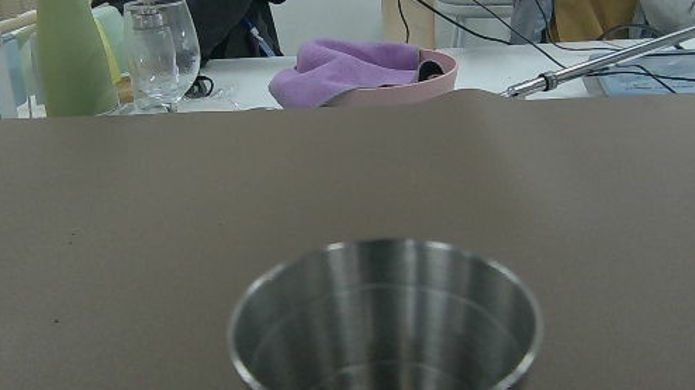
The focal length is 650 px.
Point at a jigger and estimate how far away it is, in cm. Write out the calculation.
Pixel: (384, 331)
Edge pixels: (230, 344), (540, 344)
Apparent size = 540 - 230 = 310 px
Physical size ~ 9.5 cm
Depth = focal length * physical size / apparent size = 650 * 9.5 / 310 = 19.9 cm
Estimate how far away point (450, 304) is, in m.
0.221
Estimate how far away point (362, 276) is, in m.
0.222
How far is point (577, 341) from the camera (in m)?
0.267
